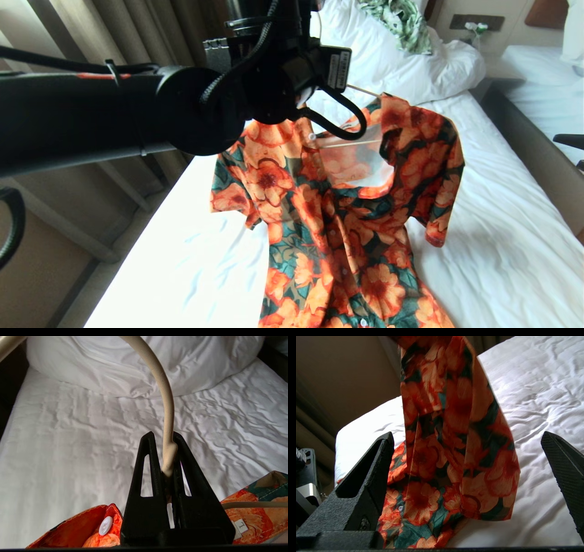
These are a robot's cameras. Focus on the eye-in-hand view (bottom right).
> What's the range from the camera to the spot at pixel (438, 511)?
about 0.431 meters
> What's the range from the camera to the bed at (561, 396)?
about 0.590 meters
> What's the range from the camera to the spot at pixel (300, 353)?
about 1.232 meters
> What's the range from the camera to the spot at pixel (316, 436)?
about 1.447 meters
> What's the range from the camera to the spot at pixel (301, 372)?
about 1.265 meters
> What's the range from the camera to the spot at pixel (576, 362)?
about 0.671 meters
